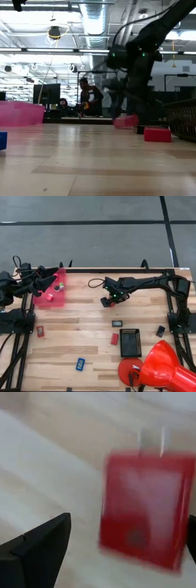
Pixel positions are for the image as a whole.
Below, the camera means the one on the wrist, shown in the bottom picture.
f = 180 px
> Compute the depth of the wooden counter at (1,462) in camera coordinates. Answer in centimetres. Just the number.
16.2
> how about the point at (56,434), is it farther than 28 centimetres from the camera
no
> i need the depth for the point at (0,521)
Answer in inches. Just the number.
7.1
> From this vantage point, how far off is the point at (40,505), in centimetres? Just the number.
15.6
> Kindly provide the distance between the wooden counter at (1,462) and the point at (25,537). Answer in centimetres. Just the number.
11.2
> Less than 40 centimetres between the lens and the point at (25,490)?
yes
